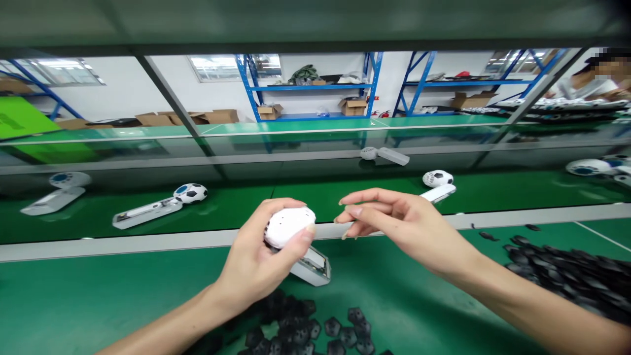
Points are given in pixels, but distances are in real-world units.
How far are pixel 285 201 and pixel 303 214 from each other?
0.027m

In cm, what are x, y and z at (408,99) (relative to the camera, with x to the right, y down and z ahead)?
(151.4, -171.6, 262.6)

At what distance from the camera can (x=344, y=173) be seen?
61.3cm

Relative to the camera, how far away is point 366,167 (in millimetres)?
607

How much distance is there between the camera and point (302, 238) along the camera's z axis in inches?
5.71

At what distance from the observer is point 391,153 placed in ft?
1.769

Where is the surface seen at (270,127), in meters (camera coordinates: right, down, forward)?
(-0.859, -1.085, 2.669)

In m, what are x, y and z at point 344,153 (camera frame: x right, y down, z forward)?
(0.098, -0.114, 0.616)

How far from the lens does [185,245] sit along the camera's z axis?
0.408 m

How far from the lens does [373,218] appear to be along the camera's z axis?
0.154 m

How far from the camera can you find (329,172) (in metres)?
0.613

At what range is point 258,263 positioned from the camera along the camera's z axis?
0.469ft

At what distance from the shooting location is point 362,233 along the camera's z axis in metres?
0.187
